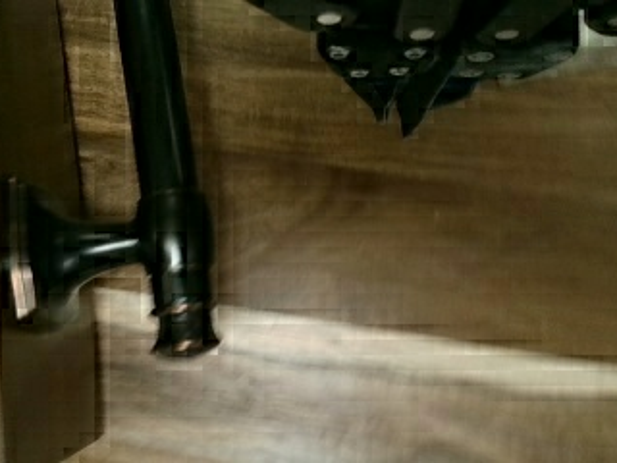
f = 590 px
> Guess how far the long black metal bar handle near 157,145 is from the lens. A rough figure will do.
In camera coordinates, the long black metal bar handle near 157,145 has a depth of 21 cm.
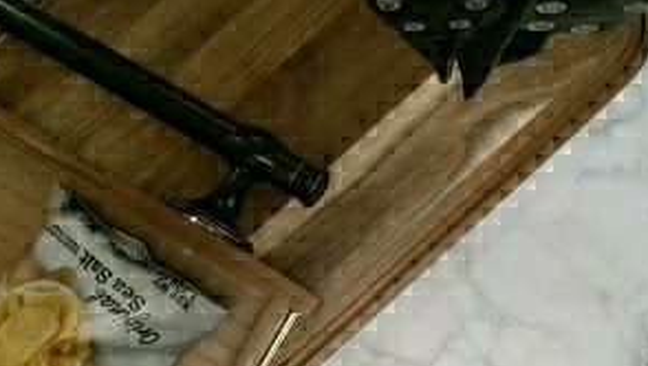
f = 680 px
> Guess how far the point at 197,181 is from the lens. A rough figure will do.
In camera coordinates, the point at 197,181 has a depth of 44 cm.
